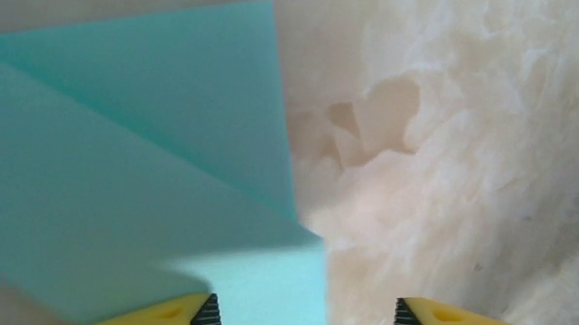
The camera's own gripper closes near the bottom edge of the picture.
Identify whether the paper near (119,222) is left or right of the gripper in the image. left
